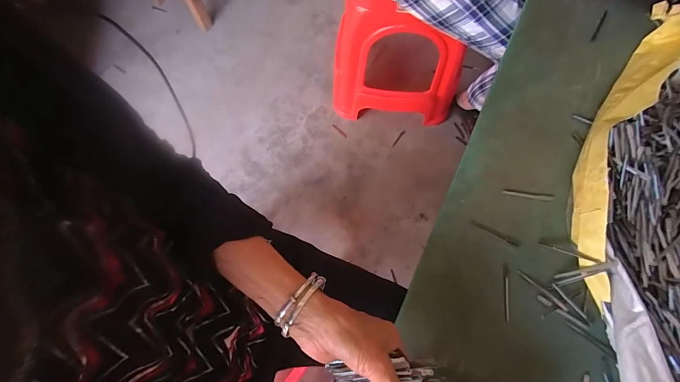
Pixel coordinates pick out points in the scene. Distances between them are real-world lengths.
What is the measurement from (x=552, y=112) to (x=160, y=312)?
0.553 meters

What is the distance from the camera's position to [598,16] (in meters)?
0.539

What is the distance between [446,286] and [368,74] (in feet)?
3.325

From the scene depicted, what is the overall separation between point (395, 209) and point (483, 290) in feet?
2.156

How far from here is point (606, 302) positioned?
40.3 centimetres

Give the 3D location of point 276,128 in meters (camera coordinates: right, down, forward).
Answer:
(-0.221, -0.220, 1.188)

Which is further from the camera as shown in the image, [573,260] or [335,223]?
[335,223]

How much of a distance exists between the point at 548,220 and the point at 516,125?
14.2cm

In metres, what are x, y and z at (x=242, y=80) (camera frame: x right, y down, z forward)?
(-0.357, -0.402, 1.240)

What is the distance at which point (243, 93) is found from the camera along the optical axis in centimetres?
122.7

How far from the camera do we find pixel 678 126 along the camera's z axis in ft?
1.504

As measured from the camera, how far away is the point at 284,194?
1128mm

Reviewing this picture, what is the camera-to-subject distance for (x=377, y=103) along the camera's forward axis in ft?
3.442

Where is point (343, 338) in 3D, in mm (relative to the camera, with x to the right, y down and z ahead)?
(3, 128, 295)

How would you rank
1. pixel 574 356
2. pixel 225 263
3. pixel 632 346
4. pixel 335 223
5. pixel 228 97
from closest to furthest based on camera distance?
pixel 225 263 → pixel 632 346 → pixel 574 356 → pixel 335 223 → pixel 228 97

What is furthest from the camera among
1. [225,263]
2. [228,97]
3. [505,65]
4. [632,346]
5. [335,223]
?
[228,97]

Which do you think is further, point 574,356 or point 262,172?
point 262,172

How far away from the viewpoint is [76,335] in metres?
0.203

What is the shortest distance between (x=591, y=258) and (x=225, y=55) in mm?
1288

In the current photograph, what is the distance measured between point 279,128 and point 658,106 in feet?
3.205

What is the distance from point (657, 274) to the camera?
1.342 feet

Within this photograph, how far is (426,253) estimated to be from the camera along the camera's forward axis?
0.454 metres

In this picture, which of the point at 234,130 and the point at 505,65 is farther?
the point at 234,130
